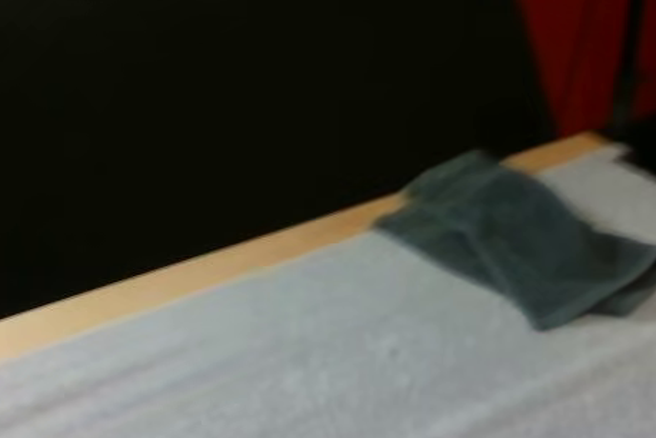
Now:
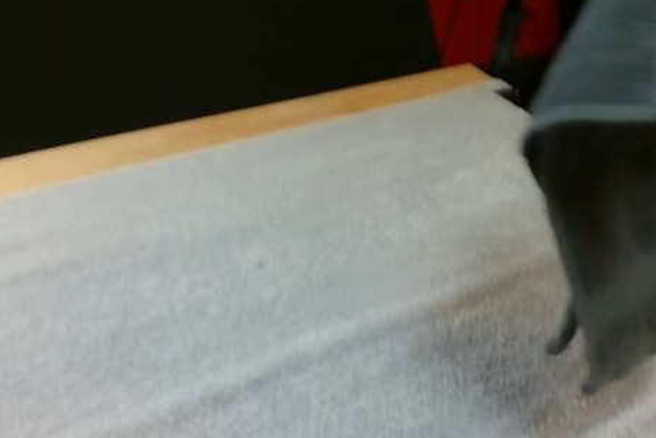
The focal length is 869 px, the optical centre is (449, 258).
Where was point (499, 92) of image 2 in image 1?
[620, 156]
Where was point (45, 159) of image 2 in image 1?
[194, 268]
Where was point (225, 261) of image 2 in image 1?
[361, 351]
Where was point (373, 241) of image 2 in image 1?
[502, 320]
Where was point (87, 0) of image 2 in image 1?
[225, 113]
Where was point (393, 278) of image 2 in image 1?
[524, 357]
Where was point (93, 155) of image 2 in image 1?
[237, 259]
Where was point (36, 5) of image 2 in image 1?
[180, 122]
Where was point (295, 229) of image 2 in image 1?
[425, 315]
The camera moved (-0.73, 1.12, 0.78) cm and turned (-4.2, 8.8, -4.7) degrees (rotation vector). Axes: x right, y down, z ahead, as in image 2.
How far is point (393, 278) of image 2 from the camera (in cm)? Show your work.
Match in image 1: (524, 357)
Lens distortion: small
Without the rotation = (524, 357) rotated by (4.2, -8.8, 4.7) degrees = (385, 293)
Disparity in y = 293 - 278 = 15 px
Pixels from centre = 293 - 258 = 35 px
Depth = (focal length × move down - pixels from centre × move ahead) / disparity = (869 × 1.12 - 35 × 0.78) / 15 = (973.28 - 27.3) / 15 = 945.98 / 15 = 63.1 cm
